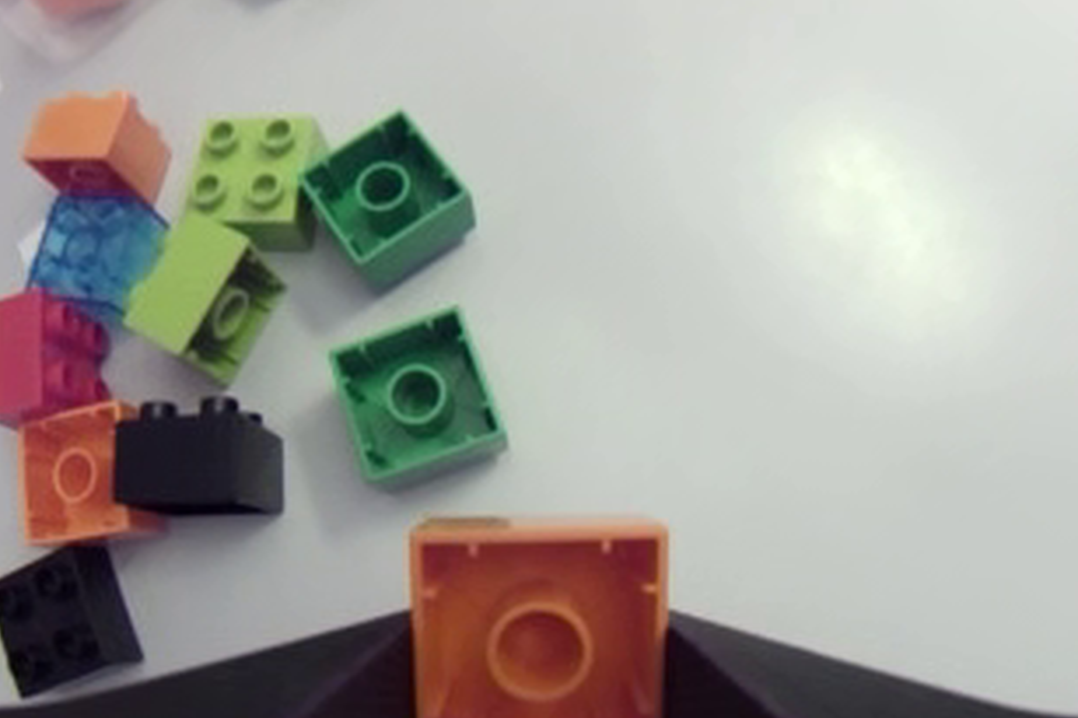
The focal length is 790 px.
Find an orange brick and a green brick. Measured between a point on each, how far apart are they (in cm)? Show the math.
Orange brick: pixel (537, 604), depth ≈ 9.5 cm
Green brick: pixel (411, 383), depth ≈ 17.7 cm
Gap across the image ≈ 4.2 cm
Depth gap = 17.7 - 9.5 = 8.2 cm
Distance = √(gap across the image² + depth gap²) = √(4.2² + 8.2²) = 9.2 cm
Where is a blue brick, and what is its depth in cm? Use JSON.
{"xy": [106, 229], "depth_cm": 18.4}
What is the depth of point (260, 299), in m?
0.194
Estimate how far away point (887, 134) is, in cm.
20.9
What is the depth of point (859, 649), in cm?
17.9
